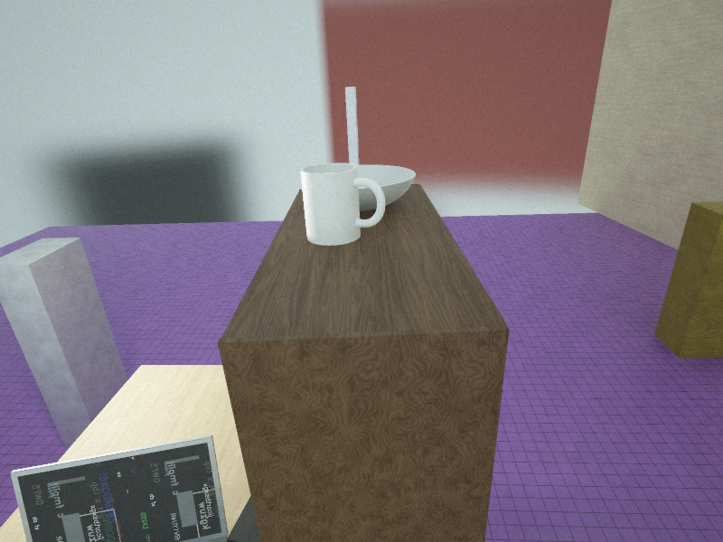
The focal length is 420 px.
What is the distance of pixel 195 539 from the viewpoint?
0.77 meters

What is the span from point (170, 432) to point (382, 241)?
84.4 centimetres

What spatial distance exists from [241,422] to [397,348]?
0.15m

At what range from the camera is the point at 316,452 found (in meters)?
0.37

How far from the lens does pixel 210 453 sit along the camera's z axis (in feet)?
2.47

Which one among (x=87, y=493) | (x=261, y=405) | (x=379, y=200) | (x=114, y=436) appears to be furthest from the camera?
(x=114, y=436)

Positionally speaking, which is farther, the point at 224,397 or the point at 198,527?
the point at 224,397

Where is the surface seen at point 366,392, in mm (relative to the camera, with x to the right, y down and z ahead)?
(4, 98, 341)

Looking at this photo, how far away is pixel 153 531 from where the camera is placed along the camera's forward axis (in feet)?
2.47

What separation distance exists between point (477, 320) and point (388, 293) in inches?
3.38

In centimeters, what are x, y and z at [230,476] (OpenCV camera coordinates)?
(-28.4, 44.4, 91.2)

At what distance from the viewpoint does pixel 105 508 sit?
0.73m

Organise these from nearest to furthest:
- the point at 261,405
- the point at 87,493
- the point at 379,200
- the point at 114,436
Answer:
the point at 261,405 < the point at 379,200 < the point at 87,493 < the point at 114,436

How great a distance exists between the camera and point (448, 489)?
0.39m

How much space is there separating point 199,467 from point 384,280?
1.891 ft

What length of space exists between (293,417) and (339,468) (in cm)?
7.0

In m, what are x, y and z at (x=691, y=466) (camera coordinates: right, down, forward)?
(1.441, 0.853, 1.841)

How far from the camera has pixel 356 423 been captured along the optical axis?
355mm

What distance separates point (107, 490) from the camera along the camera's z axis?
28.72 inches

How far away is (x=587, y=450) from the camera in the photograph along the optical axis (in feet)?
6.38

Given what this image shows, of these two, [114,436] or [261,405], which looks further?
[114,436]

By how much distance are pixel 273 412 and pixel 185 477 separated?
1.741ft

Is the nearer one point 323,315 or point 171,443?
point 323,315
